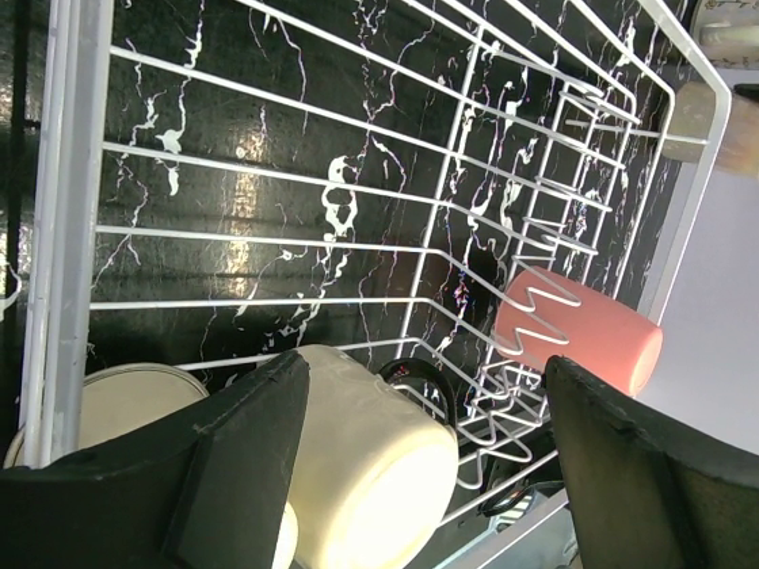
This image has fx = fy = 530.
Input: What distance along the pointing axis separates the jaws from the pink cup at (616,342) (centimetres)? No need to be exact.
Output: Estimated 12 cm.
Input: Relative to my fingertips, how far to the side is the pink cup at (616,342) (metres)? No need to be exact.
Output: About 0.12 m to the right, I think.
